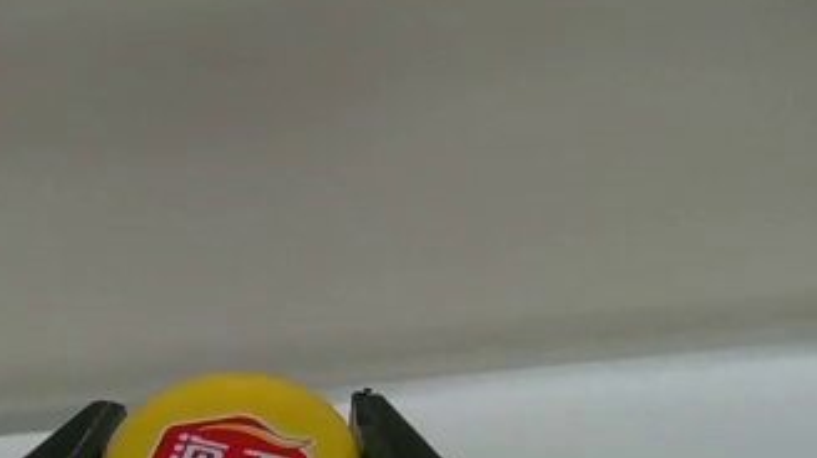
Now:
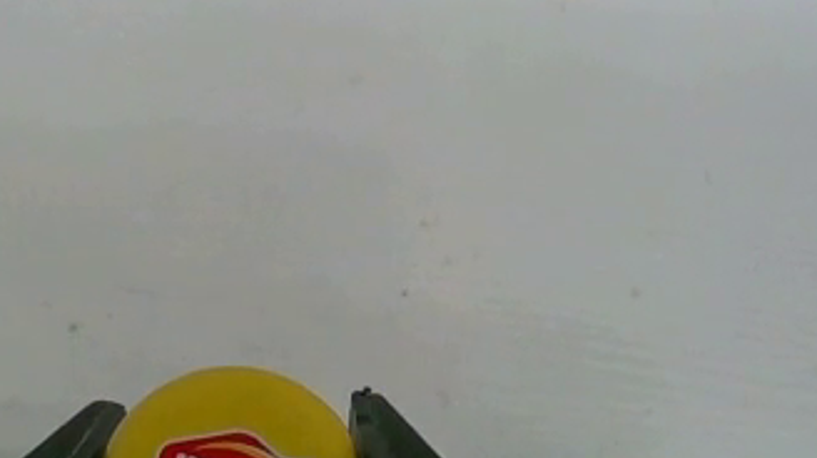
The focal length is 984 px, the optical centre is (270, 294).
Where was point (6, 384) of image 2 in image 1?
out of view
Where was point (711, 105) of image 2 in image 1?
out of view
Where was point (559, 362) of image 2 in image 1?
out of view
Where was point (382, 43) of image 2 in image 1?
out of view
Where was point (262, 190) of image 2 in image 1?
out of view
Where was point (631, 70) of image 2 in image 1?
out of view
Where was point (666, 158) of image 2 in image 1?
out of view
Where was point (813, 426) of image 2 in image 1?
out of view
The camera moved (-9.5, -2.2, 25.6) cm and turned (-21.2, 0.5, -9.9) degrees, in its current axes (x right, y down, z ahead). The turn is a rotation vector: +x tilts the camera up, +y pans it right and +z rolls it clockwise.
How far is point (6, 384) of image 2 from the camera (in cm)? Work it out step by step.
In image 1: out of view, so can't triangulate
Depth ≈ 33.4 cm
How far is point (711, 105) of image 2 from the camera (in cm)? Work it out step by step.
In image 1: out of view, so can't triangulate
Depth ≈ 37.0 cm
